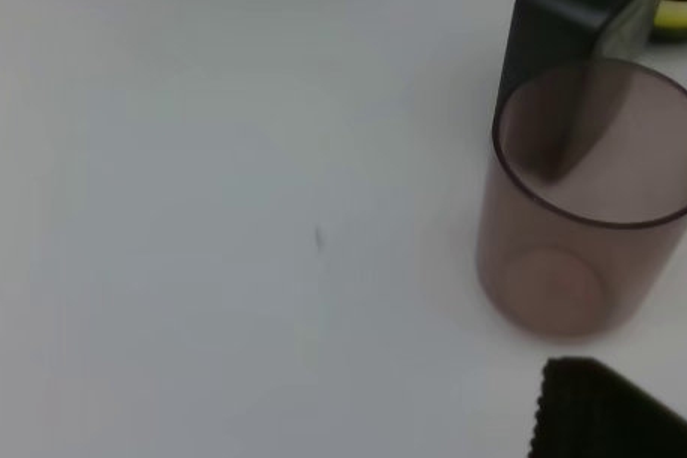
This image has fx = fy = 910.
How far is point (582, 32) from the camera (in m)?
0.340
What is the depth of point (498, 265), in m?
0.345
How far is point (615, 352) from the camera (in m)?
0.359
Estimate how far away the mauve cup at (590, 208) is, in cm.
34.8
